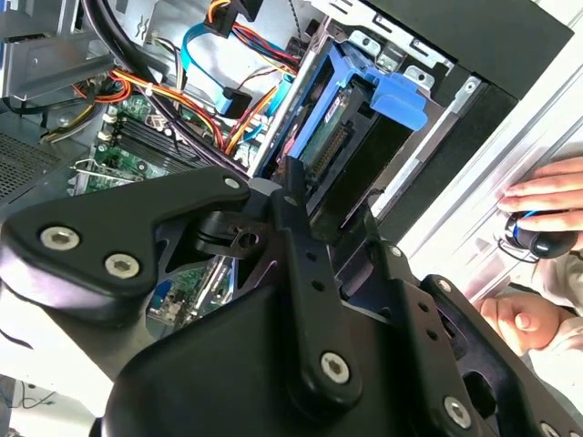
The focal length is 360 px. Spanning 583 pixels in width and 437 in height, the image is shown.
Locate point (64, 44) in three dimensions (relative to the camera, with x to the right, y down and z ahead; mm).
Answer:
(-152, -116, 240)

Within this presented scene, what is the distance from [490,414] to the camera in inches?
3.52

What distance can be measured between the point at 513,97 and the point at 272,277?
167 mm

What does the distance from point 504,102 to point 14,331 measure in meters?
0.214

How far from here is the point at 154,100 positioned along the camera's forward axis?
0.911 ft

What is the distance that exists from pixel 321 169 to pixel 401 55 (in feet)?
0.323

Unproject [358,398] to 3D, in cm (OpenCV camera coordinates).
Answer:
(1.2, 3.1, 6.2)

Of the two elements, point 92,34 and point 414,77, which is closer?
point 414,77

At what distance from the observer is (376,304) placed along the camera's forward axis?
10.7 cm

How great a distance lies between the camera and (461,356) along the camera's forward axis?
0.336 ft

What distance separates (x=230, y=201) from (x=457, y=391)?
73mm

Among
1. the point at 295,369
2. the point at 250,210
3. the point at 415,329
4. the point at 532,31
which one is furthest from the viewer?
the point at 532,31

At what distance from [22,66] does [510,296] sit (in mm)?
541

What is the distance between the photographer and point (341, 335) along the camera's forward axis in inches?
2.82

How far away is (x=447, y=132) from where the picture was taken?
197 millimetres

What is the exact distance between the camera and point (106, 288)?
6.3 cm

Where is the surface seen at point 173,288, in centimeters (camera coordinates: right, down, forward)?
(-15.4, 9.5, 47.3)

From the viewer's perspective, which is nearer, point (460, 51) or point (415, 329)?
point (415, 329)

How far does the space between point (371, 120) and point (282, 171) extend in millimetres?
38

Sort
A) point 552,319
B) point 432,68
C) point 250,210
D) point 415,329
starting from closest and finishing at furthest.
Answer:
point 415,329 → point 250,210 → point 432,68 → point 552,319

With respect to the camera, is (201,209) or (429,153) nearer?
(201,209)

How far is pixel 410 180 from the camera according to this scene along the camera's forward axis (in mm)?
211

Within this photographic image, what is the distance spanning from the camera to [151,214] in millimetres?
83
